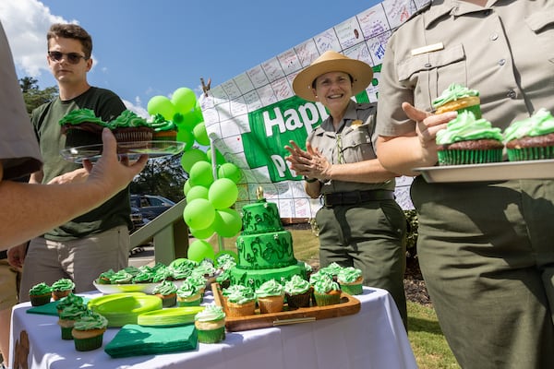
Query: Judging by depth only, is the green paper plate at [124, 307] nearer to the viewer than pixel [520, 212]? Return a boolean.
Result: false
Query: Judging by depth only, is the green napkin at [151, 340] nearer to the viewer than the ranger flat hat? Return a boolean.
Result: true
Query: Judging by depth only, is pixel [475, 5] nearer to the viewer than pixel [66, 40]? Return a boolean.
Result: true
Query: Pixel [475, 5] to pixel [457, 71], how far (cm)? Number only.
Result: 15.7
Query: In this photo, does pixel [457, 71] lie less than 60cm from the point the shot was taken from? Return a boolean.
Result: false
